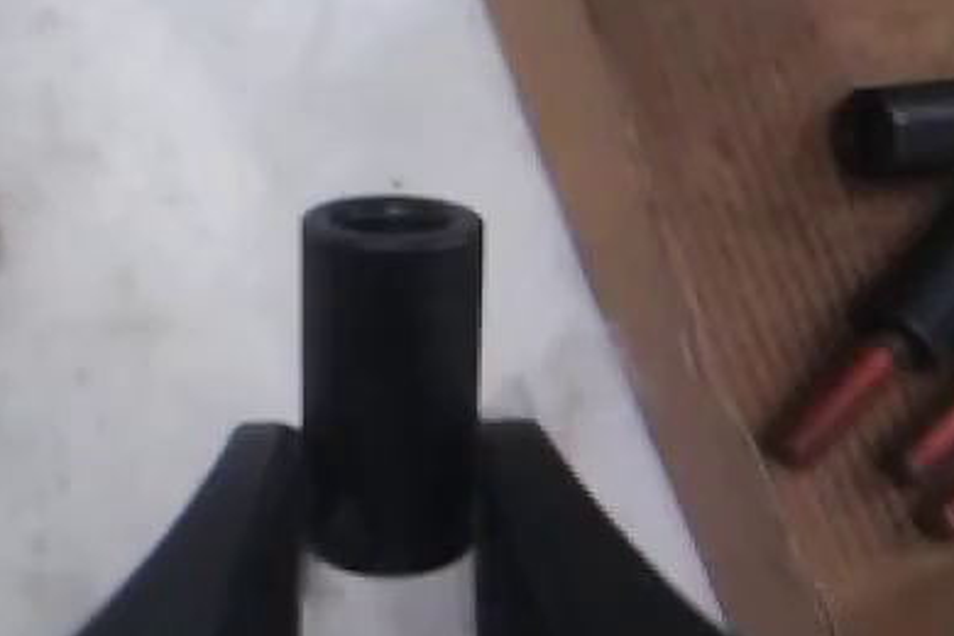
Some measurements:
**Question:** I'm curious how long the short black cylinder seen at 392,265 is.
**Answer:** 0.036 m.

